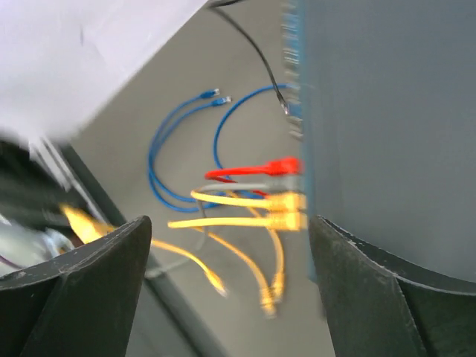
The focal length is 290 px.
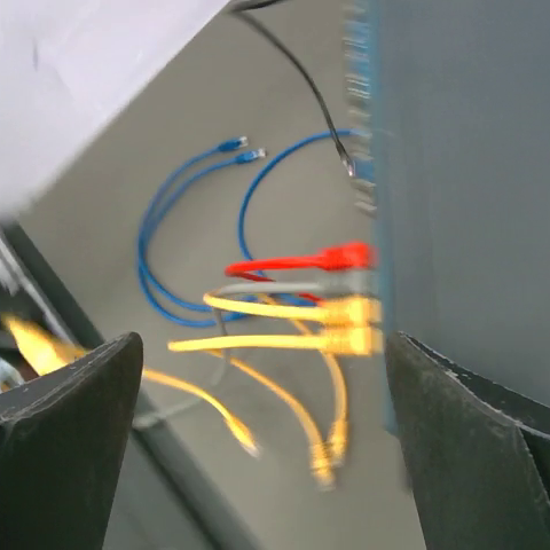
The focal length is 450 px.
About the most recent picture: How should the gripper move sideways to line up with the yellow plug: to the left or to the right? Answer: left
